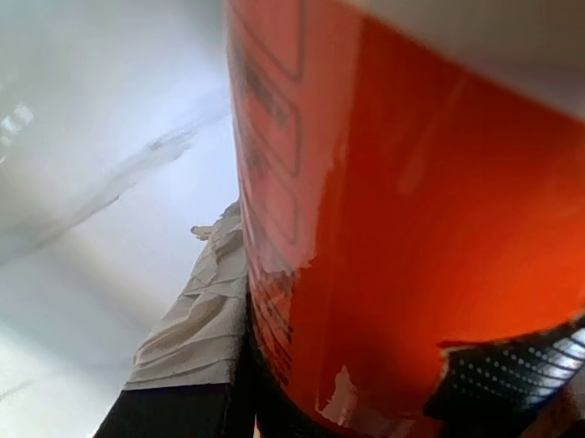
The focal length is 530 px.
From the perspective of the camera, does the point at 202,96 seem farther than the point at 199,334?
Yes

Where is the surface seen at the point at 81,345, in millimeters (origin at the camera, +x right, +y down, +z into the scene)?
(-174, 105, 445)

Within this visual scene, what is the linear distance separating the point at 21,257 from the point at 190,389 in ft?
1.116

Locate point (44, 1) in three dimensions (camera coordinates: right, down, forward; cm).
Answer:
(-13.6, -12.0, 30.4)

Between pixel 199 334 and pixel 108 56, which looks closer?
pixel 199 334

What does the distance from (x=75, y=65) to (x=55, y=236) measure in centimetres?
12.4

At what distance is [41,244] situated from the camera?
1.248 ft

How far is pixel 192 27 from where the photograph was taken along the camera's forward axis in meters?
0.353

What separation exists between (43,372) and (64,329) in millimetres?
46

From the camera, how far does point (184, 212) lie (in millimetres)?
425

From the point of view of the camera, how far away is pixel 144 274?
438 millimetres

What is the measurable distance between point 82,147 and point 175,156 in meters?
0.065

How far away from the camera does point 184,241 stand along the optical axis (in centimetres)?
43.8

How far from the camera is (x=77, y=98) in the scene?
33.9 centimetres

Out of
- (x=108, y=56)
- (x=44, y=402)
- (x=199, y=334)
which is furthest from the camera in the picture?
(x=44, y=402)

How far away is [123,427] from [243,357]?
23mm

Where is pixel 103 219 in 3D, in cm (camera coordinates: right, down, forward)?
(-13.7, 0.1, 39.5)

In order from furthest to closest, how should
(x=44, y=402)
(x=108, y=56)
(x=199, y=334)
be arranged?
(x=44, y=402)
(x=108, y=56)
(x=199, y=334)

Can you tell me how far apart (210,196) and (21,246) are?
138 millimetres

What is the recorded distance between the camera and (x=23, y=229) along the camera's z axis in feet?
1.207

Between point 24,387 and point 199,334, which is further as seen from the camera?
point 24,387

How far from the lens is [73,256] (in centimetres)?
39.8

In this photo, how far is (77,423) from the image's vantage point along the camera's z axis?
1.599ft
